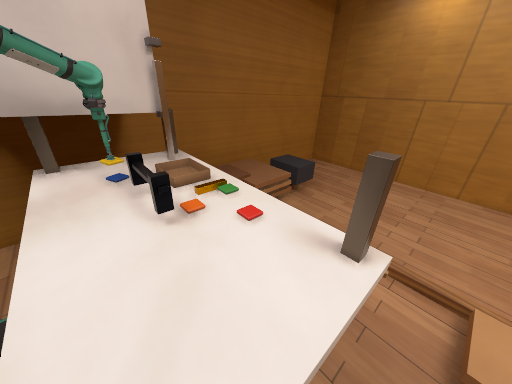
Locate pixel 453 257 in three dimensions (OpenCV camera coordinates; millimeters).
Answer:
(1569, 521, 1615)

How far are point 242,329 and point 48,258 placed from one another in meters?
0.499

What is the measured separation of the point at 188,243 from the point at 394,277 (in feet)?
4.856

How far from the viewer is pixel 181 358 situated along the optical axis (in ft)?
1.041

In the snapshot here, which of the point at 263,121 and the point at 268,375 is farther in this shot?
the point at 263,121

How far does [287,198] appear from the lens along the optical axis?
2.418 m

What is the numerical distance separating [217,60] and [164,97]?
1367 millimetres

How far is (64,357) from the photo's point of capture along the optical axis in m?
0.313

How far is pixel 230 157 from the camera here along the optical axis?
2.659m

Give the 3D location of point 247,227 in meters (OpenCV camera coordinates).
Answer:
(-0.026, 0.110, 0.630)

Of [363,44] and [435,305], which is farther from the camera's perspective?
[363,44]

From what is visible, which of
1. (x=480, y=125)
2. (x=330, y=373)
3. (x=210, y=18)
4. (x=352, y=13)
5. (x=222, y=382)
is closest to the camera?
(x=222, y=382)

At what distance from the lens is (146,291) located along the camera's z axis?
419 mm

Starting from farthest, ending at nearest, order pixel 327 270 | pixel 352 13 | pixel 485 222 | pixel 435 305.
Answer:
pixel 352 13
pixel 485 222
pixel 435 305
pixel 327 270

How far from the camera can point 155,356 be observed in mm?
318

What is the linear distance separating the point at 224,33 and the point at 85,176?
195.7cm

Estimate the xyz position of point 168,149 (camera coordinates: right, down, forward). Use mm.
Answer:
(-501, -243, 1163)

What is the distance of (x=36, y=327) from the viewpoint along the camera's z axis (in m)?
0.350

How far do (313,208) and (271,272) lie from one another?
1850 millimetres

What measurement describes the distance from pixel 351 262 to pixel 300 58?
3.163 m

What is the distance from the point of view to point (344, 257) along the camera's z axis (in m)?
0.529

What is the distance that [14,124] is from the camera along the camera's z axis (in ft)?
4.449

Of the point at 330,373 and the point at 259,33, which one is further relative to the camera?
the point at 259,33
